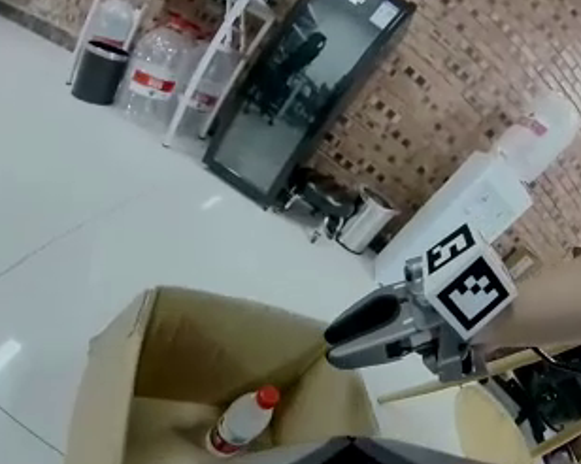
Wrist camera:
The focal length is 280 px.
The surface at [434, 340] — depth?
Answer:
The camera is 0.220m from the surface at [434, 340].
At what distance from the camera does the surface at [365, 349] appear?
Answer:
About 0.244m from the camera.
what is distance of the surface at [380, 306] to the camera
Answer:
0.269m or so.
What's the z-distance of the surface at [491, 321] from the camera?
Answer:
0.195m.
Do you think the surface at [480, 291] or the surface at [427, 312] is closer to the camera?
Answer:
The surface at [480, 291] is nearer the lens.
